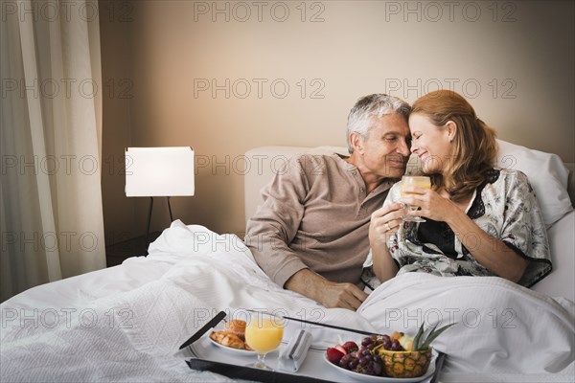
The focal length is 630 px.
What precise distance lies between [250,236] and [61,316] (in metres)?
0.78

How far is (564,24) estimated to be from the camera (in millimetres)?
2693

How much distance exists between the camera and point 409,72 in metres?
3.03

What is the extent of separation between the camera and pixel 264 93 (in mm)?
3443

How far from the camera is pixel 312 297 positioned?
2174 mm

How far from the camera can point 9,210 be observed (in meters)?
3.10

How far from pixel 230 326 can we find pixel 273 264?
2.23 feet

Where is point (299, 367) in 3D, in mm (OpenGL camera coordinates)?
(28, -405, -1457)

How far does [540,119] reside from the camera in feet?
9.18

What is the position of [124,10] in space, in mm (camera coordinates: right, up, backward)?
(-985, 1094, -3809)

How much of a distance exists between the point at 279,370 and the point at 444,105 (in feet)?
3.85

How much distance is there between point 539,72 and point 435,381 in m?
1.86

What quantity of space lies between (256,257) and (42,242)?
4.63 feet

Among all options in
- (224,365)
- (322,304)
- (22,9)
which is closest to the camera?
(224,365)

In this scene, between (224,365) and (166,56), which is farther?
(166,56)

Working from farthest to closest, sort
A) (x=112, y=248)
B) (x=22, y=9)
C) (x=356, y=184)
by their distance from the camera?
(x=112, y=248)
(x=22, y=9)
(x=356, y=184)

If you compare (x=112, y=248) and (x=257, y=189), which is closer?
(x=257, y=189)

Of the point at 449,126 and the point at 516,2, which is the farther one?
the point at 516,2

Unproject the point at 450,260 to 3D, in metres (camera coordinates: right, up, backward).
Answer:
(0.55, -0.23, -2.11)

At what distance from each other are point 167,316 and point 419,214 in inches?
34.1

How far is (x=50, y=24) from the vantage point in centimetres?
317

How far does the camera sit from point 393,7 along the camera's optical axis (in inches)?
120

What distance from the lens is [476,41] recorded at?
9.46 ft
